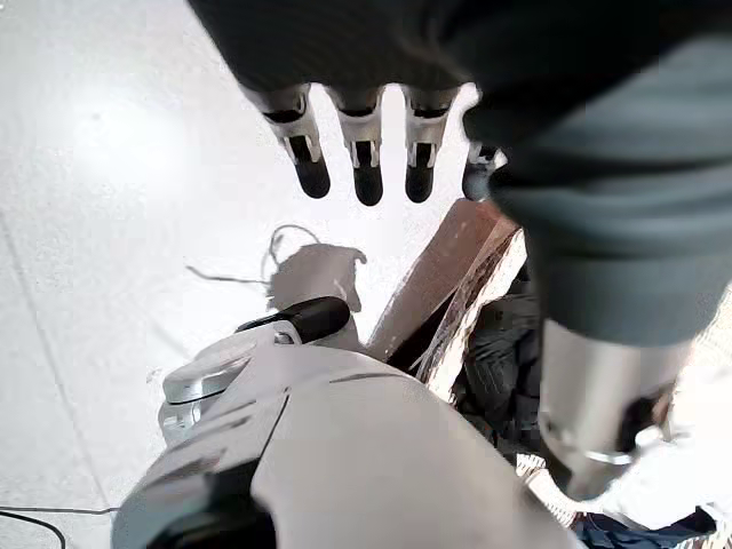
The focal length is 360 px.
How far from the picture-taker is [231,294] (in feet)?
1.888

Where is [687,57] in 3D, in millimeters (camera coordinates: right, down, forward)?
(37, -28, 41)

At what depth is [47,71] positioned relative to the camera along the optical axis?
496 mm

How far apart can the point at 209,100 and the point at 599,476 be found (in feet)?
2.101

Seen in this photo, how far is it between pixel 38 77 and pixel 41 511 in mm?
647

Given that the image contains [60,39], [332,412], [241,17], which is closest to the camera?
[241,17]

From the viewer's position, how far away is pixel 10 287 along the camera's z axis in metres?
0.518

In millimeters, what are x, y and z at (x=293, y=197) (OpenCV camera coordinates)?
(-131, -159, 582)

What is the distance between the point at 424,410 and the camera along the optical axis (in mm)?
123

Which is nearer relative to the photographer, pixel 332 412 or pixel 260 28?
pixel 260 28

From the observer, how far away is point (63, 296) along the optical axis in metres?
0.533

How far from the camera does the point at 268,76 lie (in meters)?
0.076

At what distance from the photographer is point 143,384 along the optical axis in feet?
1.856

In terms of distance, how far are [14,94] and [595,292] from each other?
0.744 m

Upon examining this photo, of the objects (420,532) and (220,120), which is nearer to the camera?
(420,532)

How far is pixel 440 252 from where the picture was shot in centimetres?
64.6

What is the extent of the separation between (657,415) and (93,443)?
72.6 centimetres

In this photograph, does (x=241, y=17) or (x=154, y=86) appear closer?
(x=241, y=17)

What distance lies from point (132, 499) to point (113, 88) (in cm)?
62.0

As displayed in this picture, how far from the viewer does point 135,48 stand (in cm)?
51.4

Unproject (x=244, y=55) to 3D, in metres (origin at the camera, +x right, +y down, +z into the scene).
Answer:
(-0.026, -0.048, 0.072)

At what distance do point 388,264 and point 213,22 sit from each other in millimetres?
567

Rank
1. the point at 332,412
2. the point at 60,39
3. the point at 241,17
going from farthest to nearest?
the point at 60,39, the point at 332,412, the point at 241,17
